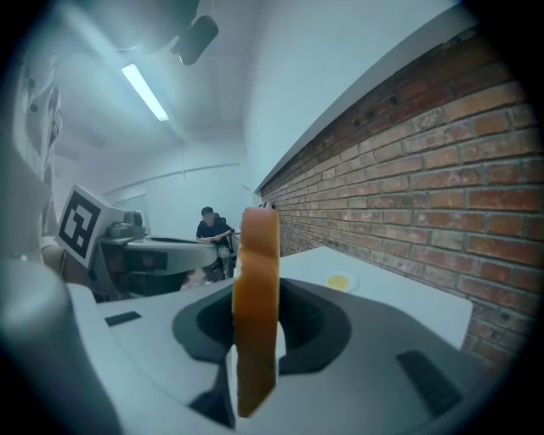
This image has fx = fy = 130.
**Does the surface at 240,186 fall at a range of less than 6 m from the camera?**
yes

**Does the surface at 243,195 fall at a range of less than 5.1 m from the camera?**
yes

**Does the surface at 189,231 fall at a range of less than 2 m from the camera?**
no

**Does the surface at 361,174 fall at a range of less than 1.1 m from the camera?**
yes

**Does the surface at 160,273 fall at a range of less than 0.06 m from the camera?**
no

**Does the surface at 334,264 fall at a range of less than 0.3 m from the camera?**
no

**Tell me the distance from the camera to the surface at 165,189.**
approx. 2.26 m

